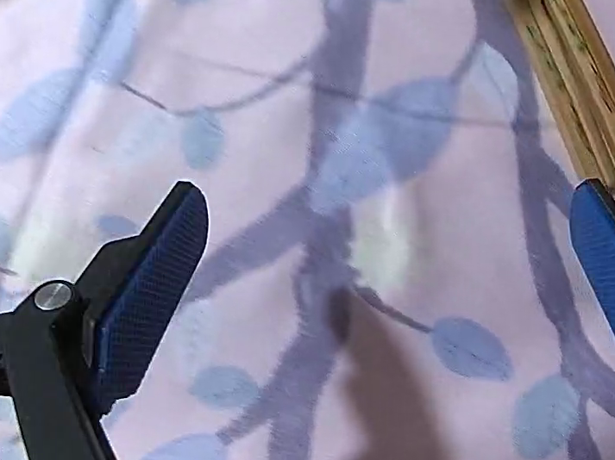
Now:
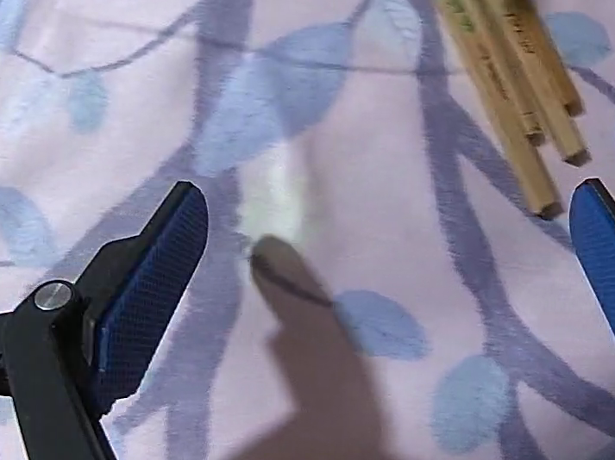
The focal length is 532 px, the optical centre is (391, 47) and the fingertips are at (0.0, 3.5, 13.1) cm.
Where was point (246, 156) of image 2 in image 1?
[359, 197]
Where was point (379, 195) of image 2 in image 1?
[477, 234]
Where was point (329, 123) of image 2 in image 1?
[436, 170]
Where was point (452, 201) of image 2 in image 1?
[539, 241]
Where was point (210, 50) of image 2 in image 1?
[325, 97]
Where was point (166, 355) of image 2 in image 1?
[271, 372]
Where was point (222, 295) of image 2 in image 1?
[332, 320]
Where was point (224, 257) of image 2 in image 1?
[336, 286]
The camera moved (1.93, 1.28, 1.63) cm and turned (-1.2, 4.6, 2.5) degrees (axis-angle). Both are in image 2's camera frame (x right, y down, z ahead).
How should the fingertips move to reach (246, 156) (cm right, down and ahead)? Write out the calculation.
Match in image 1: (359, 197)
Lens distortion: small
Without the rotation = (359, 197) rotated by (1.2, -4.6, -2.5) degrees = (323, 188)
Parallax in x = 323 − 246 = 77 px
Pixels from centre = 323 − 391 = -68 px
Depth = (focal length × move right − pixels from centre × move ahead) ÷ parallax = (532 × 1.93 − (-68) × 1.63) ÷ 77 = (1026.76 − (-110.84)) ÷ 77 = 1137.6 ÷ 77 = 14.8 cm
Right of the camera ≈ -4.2 cm
Down from the camera ≈ 3.2 cm
From the fingertips = (right, down, depth) − fingertips = (-4.2, 3.2, 14.8) − (0.0, 3.5, 13.1) = (-4.2, -0.3, 1.7) cm
Between the fingers? no
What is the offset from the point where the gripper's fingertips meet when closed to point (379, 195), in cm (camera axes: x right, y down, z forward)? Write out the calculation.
Match in image 1: (477, 234)
Lens distortion: too large to triangulate
Depth by eye ≈ 13.7 cm
Right of the camera = (x − centre x) × depth ÷ focal length = (379 − 391) × 13.7 ÷ 532 = -0.3 cm
Down from the camera = (y − centre y) × depth ÷ focal length = (195 − 47) × 13.7 ÷ 532 = 3.8 cm
From the fingertips = (right, down, depth) − fingertips = (-0.3, 3.8, 13.7) − (0.0, 3.5, 13.1) = (-0.3, 0.3, 0.6) cm
Between the fingers? maybe
